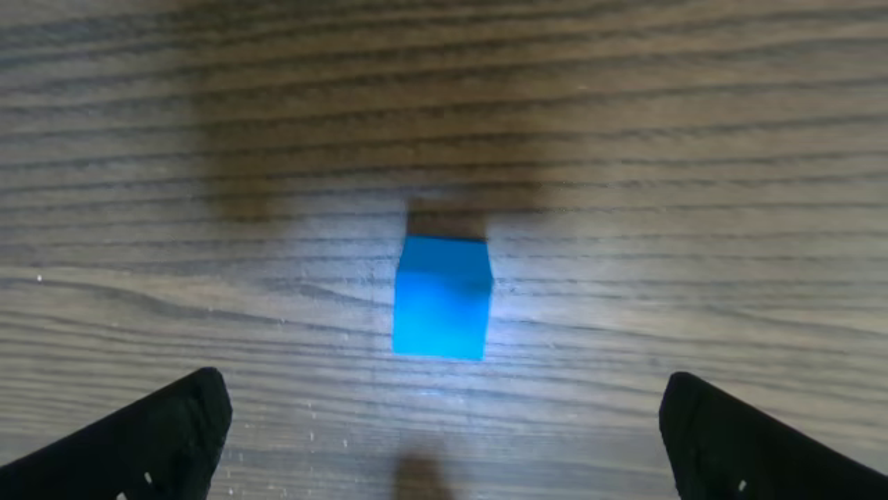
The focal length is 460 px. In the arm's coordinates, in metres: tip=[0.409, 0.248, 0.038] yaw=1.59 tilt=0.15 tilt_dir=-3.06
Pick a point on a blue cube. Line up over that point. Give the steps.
Blue cube: at (446, 278)
Going straight down, the gripper lands at: (445, 328)
Error right in the image ≈ 0.000 m
Error up in the image ≈ 0.015 m
Image right, in the arm's axes = (cos(yaw), sin(yaw)) = (cos(1.59), sin(1.59)) = (-0.019, 1.000)
Image up, in the arm's axes = (-sin(yaw), cos(yaw)) = (-1.000, -0.019)
Move = error right * image right + error up * image up = 0.000 * (-0.019, 1.000) + 0.015 * (-1.000, -0.019) = (-0.015, 0.000) m
Target = tip + move = (0.409, 0.248) + (-0.015, 0.000) = (0.394, 0.248) m
Length of the move = sqrt((-0.015)^2 + 0.000^2) = 0.015 m
Lined up to begin with (within 0.02 m)? 0.015 < 0.02, so yes
